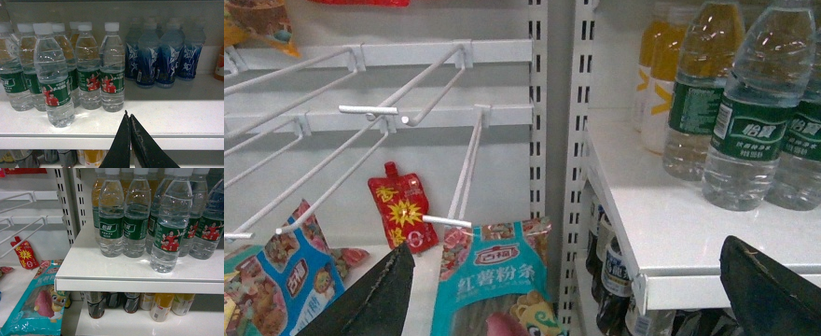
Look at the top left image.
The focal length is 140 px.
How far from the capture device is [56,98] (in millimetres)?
290

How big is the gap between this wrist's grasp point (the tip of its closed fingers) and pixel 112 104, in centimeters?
27.2

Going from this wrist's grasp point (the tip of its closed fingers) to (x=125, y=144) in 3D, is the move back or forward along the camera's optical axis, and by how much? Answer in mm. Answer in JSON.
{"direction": "back", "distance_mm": 30}

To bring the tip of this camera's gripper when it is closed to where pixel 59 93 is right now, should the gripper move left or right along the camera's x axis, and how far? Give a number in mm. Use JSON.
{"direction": "left", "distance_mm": 123}

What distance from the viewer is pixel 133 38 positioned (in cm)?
48.1

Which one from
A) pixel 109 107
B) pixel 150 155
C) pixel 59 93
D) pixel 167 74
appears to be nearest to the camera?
pixel 150 155

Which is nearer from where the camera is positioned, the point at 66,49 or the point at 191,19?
the point at 66,49

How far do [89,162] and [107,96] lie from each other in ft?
0.837

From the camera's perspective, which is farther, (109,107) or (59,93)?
(109,107)

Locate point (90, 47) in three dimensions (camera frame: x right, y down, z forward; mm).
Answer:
(-58, -92, 323)

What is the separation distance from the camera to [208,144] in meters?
0.314

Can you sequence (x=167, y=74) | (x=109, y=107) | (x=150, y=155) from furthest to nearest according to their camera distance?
(x=167, y=74) > (x=109, y=107) > (x=150, y=155)

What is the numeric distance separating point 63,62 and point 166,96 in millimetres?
332

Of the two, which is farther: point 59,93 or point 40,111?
point 40,111

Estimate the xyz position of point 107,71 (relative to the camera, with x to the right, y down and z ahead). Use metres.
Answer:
(-0.018, -0.036, 0.328)

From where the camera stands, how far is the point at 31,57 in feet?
1.039

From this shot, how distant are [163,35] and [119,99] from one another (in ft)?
0.849

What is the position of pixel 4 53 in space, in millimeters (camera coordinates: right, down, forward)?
(-252, -78, 316)

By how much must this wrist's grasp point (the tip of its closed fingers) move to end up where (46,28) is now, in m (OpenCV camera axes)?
(-0.134, -0.131, 0.150)

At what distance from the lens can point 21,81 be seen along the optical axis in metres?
0.353

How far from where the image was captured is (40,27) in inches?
9.74

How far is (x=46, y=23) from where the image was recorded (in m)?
0.251

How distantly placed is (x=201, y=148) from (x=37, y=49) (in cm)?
40.3

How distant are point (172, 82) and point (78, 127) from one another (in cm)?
35.0

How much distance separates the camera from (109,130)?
327 millimetres

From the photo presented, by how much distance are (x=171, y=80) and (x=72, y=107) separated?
0.339 metres

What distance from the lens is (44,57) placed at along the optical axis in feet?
0.864
